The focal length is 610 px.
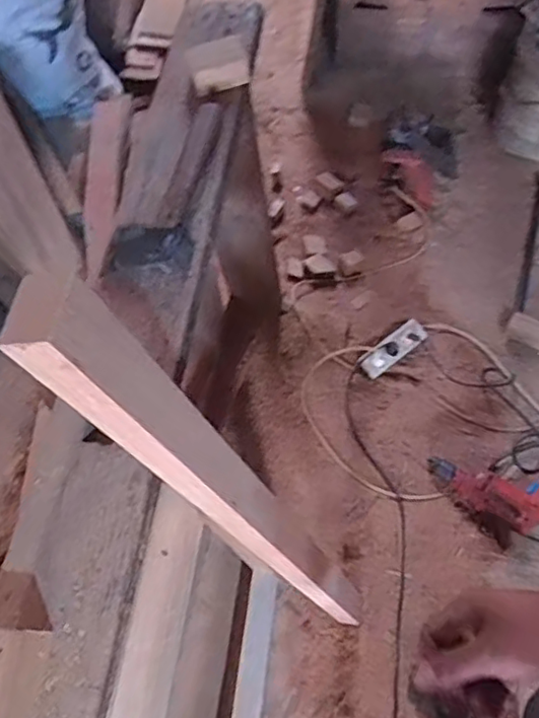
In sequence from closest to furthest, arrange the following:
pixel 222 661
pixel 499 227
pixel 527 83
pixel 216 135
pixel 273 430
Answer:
pixel 216 135 < pixel 222 661 < pixel 273 430 < pixel 527 83 < pixel 499 227

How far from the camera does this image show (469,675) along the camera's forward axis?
489 mm

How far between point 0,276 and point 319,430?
808mm

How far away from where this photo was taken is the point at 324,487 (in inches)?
55.08

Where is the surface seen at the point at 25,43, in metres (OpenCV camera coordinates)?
(-0.614, -0.796, 1.482)

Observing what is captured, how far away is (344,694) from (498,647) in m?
0.837

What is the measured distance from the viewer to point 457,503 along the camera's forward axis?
138.6cm

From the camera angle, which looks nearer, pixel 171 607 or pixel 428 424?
pixel 171 607

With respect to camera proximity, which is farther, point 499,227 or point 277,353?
point 499,227

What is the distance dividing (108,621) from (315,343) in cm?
101.6

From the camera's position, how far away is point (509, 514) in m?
1.304

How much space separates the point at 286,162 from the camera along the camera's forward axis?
188.4 centimetres

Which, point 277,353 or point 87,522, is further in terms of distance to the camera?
point 277,353

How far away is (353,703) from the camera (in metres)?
1.211

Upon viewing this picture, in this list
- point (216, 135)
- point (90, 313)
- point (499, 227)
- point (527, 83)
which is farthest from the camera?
point (499, 227)

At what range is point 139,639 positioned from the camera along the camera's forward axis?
59.4 cm

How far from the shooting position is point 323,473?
1.412 meters

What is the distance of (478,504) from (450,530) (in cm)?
8.5

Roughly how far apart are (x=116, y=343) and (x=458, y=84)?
1988 millimetres

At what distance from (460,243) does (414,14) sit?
70.3 centimetres

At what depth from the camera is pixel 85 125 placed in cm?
155.0

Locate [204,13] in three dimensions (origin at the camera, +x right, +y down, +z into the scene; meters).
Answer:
(-0.106, -0.566, 0.971)

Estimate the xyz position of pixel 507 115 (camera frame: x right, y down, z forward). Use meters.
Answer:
(0.663, -0.684, 1.703)
